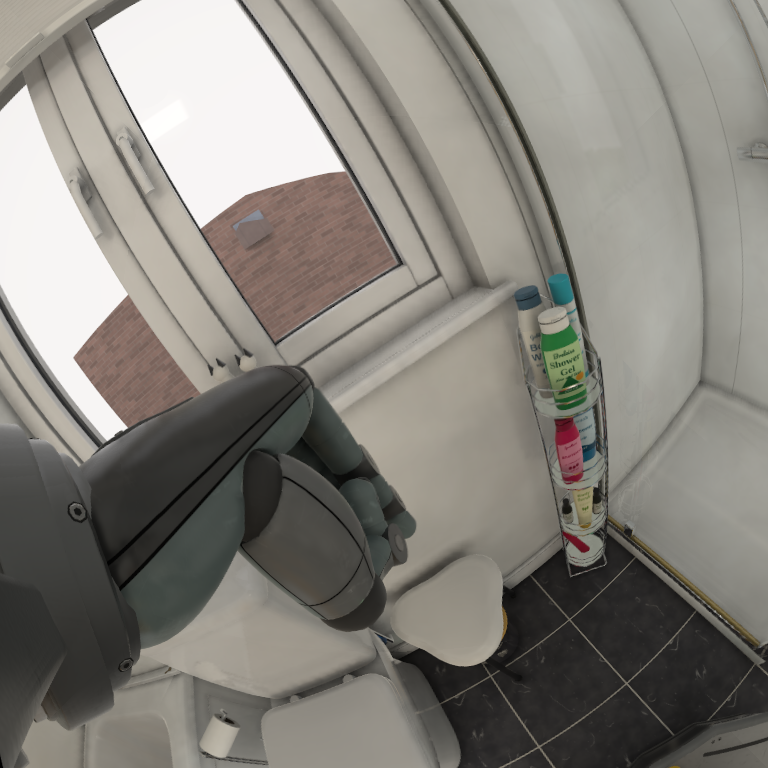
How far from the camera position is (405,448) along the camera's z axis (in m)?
0.606

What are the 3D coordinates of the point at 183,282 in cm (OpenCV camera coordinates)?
(-30.1, -15.2, 43.5)

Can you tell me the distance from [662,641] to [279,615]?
104.1 cm

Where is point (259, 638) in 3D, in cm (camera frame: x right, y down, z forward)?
(-20.9, 42.8, 43.5)

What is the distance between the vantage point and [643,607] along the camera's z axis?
65.9 cm

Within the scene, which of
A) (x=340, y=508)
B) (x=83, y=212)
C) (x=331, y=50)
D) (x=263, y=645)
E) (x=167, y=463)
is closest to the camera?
(x=167, y=463)

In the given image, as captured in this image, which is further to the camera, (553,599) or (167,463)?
(553,599)

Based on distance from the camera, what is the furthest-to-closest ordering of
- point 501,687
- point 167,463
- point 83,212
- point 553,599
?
point 553,599 → point 501,687 → point 83,212 → point 167,463

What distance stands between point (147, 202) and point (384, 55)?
428 millimetres

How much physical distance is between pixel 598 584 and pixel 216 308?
1.258 m

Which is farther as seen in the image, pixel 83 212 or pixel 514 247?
pixel 514 247

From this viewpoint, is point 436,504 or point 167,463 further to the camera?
point 436,504

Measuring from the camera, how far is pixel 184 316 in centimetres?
45.3

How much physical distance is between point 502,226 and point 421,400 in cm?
33.5

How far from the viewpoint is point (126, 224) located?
0.370 metres

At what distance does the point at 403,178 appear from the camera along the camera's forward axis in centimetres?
48.9

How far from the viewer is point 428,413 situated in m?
0.596

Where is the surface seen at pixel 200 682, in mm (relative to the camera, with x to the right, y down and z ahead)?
(-562, 914, 648)

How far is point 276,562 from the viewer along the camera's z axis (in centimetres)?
7.9

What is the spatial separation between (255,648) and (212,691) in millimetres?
616

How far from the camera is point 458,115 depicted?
1.392 feet

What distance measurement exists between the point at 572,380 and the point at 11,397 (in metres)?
1.011

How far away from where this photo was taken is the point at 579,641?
2.286ft
